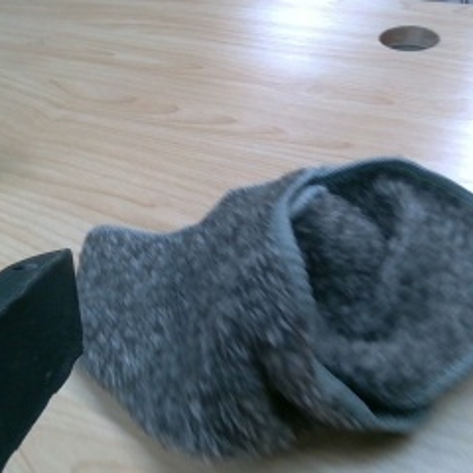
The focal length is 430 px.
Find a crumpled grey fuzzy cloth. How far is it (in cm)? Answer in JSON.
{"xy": [300, 296], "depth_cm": 13.7}
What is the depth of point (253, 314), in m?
0.142
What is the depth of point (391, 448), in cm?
15.6
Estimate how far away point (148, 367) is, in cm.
16.8
